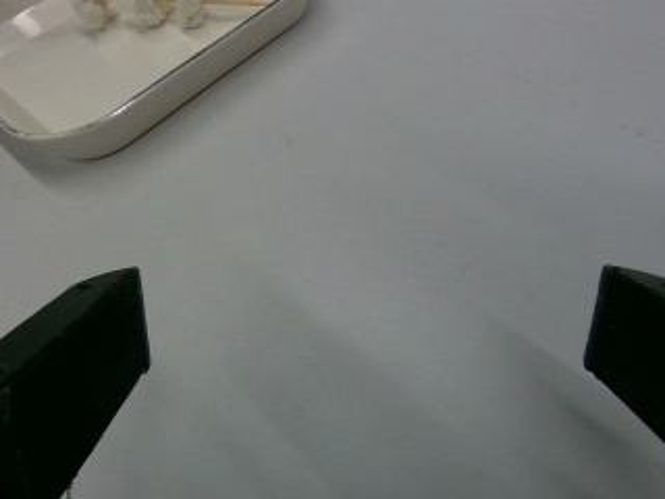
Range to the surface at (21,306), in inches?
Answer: 5.4 in
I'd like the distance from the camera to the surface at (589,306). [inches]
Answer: 4.7 in
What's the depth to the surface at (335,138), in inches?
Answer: 6.4 in
